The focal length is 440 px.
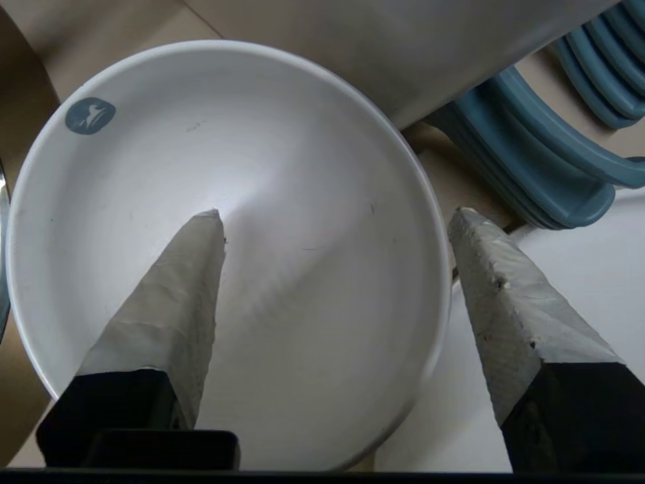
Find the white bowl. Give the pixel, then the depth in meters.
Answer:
[284, 127], 0.124 meters

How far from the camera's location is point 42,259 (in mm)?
117

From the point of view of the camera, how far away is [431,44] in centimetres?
8.6

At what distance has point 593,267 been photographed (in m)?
0.188

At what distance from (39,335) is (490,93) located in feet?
0.461

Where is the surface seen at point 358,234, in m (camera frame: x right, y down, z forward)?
(0.011, -0.002, 0.133)

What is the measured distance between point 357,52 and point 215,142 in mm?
50

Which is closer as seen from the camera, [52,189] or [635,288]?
[52,189]

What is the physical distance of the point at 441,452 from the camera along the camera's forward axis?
181 millimetres

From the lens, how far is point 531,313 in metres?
0.088

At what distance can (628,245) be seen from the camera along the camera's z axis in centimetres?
18.9

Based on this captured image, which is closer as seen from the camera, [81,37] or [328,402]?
[328,402]

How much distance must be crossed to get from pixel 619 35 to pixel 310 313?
0.501ft

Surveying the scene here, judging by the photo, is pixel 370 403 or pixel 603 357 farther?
pixel 370 403

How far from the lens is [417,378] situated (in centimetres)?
11.4

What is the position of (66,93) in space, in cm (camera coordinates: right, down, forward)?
(-10.8, -6.2, 17.7)

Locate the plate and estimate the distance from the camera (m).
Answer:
(640, 281), 0.191 m

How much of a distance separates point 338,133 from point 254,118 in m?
0.025

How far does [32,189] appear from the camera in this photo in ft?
0.356
